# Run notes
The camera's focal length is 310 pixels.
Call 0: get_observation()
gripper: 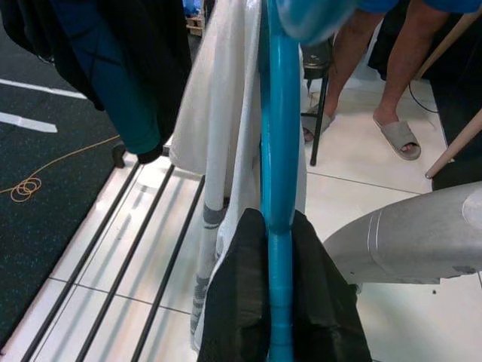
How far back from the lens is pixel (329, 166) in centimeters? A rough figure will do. 105
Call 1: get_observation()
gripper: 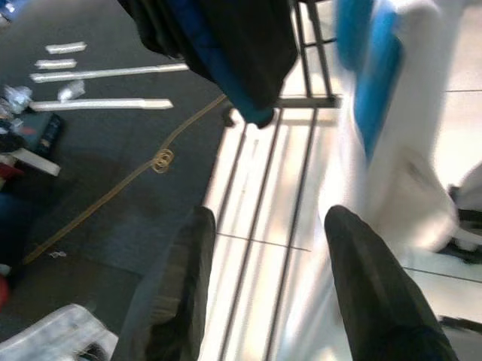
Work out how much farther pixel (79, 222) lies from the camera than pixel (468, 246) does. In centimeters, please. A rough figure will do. 47
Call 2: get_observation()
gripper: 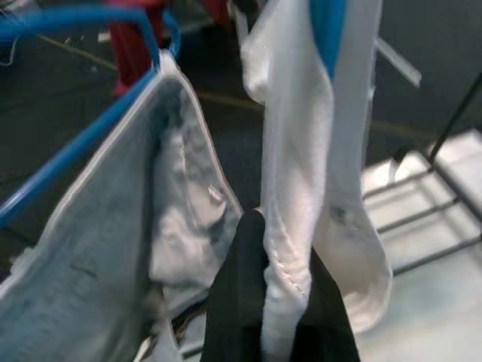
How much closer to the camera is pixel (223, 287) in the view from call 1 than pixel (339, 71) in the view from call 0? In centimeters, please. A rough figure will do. 25
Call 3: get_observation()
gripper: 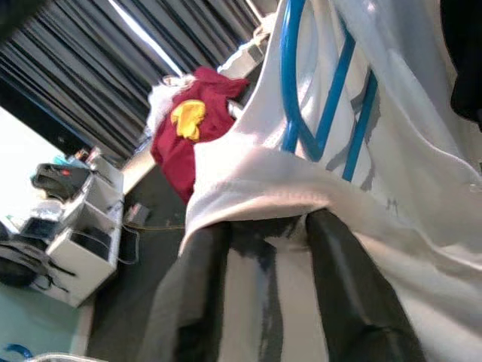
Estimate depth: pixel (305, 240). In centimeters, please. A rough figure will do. 10
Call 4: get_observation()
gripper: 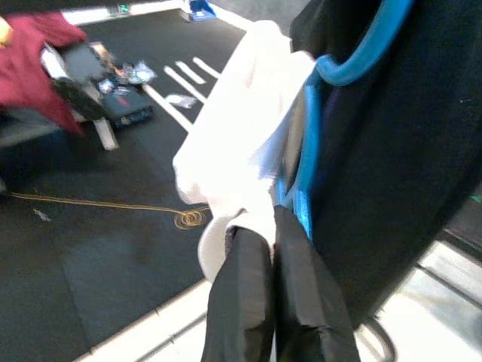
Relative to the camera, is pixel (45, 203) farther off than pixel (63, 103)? Yes.
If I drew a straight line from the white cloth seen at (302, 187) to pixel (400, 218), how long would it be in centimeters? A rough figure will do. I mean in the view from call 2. 86
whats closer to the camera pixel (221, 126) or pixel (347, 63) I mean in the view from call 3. pixel (347, 63)
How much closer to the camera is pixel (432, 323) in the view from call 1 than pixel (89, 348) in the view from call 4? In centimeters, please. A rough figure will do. 68
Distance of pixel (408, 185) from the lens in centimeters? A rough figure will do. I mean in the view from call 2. 85
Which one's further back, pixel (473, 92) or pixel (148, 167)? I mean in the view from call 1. pixel (148, 167)
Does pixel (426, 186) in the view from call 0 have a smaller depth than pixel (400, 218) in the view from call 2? No.
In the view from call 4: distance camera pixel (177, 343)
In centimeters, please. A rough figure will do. 77
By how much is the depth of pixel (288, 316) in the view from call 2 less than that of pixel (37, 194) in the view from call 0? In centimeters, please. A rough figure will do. 86
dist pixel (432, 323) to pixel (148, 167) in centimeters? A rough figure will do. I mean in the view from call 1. 109
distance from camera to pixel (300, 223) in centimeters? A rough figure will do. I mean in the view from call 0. 8
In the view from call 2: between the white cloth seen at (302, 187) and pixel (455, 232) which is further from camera pixel (455, 232)
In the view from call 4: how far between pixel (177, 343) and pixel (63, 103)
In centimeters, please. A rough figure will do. 74
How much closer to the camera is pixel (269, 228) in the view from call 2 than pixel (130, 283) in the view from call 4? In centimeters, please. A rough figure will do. 80
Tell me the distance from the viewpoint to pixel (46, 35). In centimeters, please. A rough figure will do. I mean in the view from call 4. 94
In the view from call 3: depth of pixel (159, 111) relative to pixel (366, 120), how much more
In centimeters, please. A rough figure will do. 134
